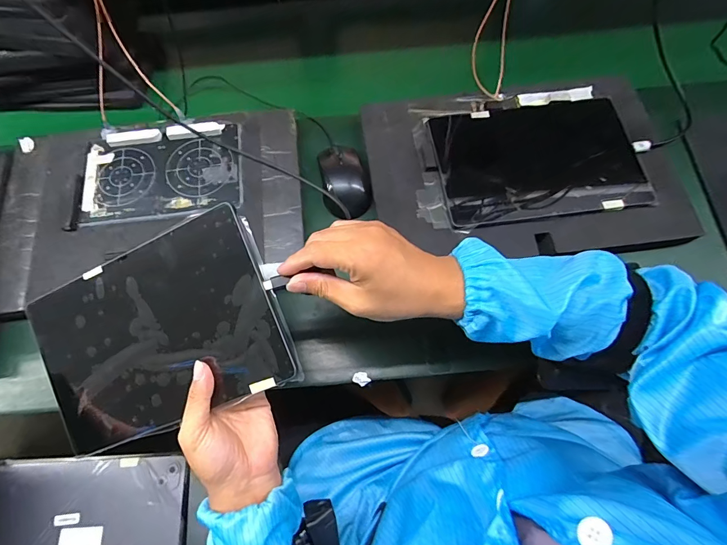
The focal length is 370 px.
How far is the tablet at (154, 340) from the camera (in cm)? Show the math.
Endpoints: (48, 377), (272, 287)
Physical size ≈ 22.7 cm
Size in the image = √((272 − 48)² + (377 − 287)²) = 241 px
Distance = focal length × physical size ÷ size in the image = 370 × 22.7 ÷ 241 = 34.9 cm
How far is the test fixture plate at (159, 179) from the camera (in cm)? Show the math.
Endpoints: (81, 182), (239, 164)
Physical size ≈ 21.1 cm
Size in the image = √((239 − 81)² + (182 − 164)²) = 159 px
Distance = focal length × physical size ÷ size in the image = 370 × 21.1 ÷ 159 = 49.1 cm
